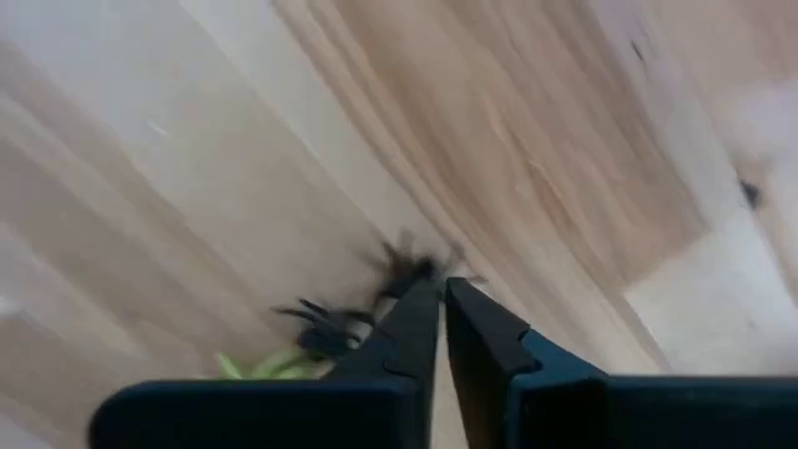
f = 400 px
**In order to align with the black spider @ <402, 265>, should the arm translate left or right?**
Left, that's it.

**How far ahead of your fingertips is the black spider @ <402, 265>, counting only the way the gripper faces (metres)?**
It's 0.008 m.

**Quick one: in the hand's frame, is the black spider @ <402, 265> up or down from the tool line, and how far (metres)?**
Estimate: 0.005 m up.

